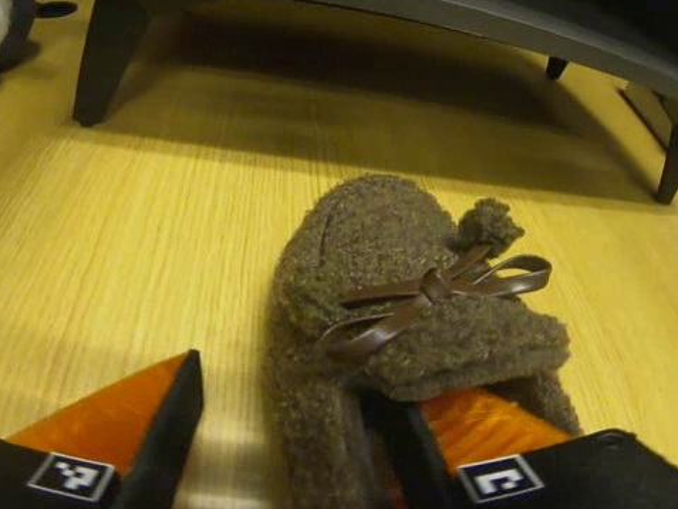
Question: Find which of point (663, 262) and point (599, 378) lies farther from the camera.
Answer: Point (663, 262).

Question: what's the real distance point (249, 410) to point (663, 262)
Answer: Approx. 32.3cm.

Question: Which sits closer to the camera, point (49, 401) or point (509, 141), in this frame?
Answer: Point (49, 401).

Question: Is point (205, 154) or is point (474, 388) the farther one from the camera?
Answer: Point (205, 154).

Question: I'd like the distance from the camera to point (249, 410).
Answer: Approx. 17.1cm.

